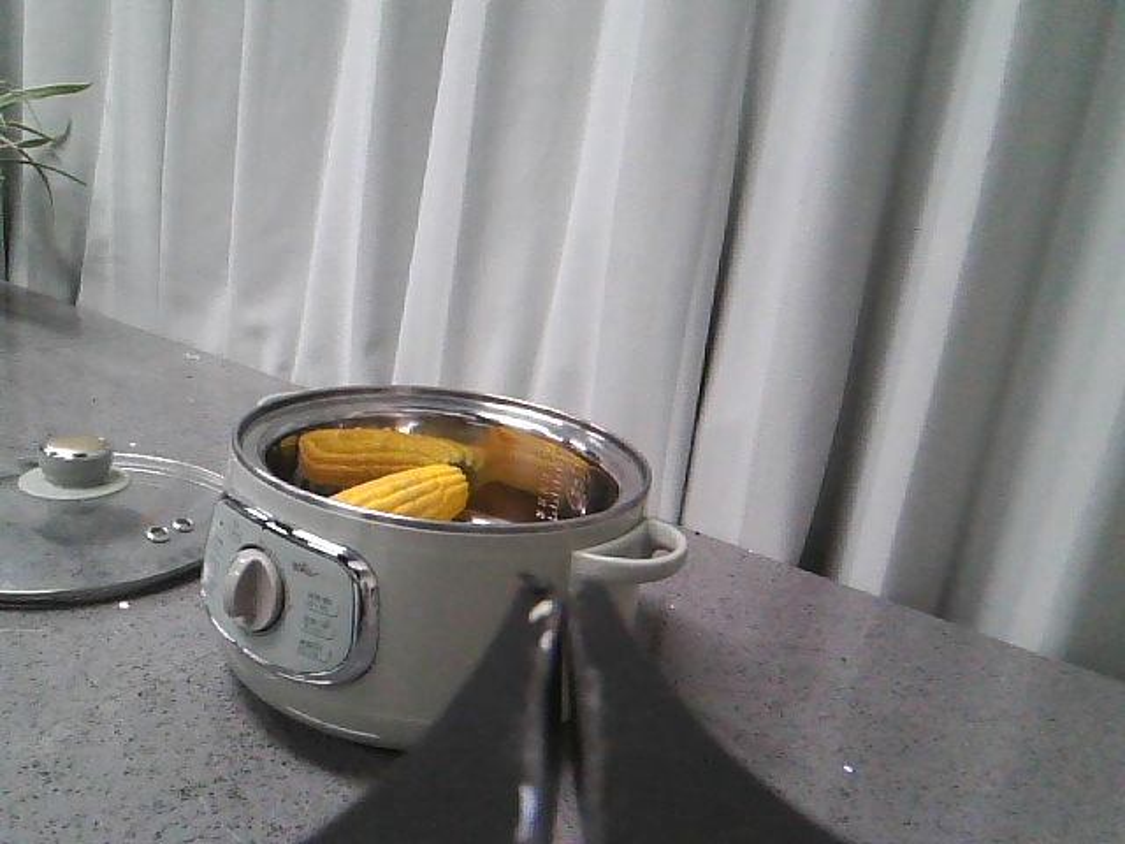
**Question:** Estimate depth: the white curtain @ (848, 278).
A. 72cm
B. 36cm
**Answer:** A.

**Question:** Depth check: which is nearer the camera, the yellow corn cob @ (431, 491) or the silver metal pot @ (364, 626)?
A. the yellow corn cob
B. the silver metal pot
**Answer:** B.

